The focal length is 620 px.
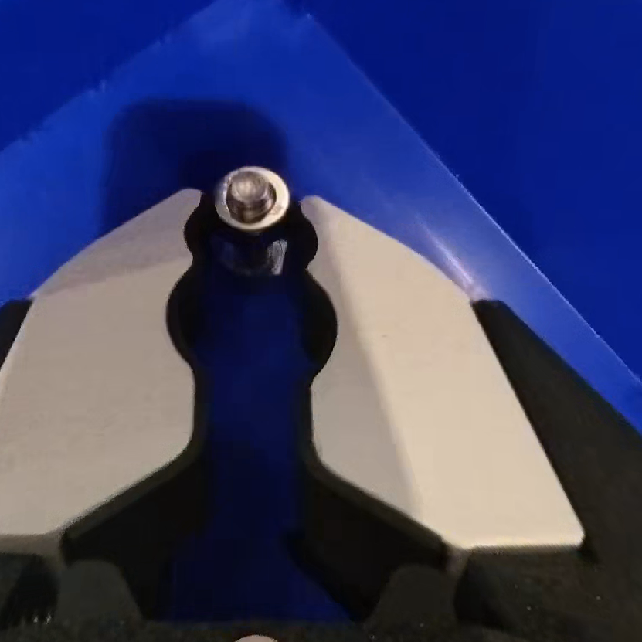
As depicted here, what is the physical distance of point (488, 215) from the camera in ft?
0.593

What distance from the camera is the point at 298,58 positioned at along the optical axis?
17.1 cm

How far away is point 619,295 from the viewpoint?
6.56 inches

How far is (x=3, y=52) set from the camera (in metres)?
0.119

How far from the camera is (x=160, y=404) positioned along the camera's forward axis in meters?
0.077

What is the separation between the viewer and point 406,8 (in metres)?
0.147

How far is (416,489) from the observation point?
2.79 inches

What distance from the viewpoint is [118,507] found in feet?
0.215

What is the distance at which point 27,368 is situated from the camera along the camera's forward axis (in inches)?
3.13

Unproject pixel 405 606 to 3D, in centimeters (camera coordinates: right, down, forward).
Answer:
(0.7, 2.5, 6.1)
